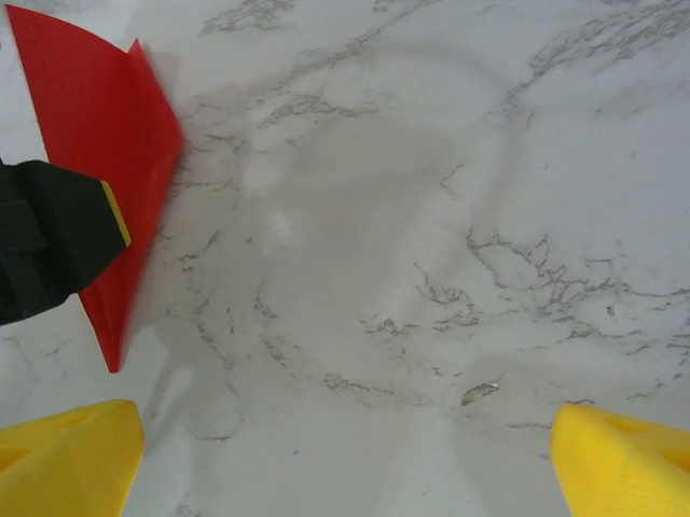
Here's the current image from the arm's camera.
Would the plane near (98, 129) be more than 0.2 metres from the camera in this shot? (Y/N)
Y
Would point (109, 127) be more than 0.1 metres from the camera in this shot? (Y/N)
Y
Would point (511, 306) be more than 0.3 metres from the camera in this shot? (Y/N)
N
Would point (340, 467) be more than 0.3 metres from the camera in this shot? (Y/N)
N
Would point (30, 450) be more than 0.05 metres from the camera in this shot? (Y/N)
Y
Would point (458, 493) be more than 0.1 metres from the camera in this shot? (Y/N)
Y
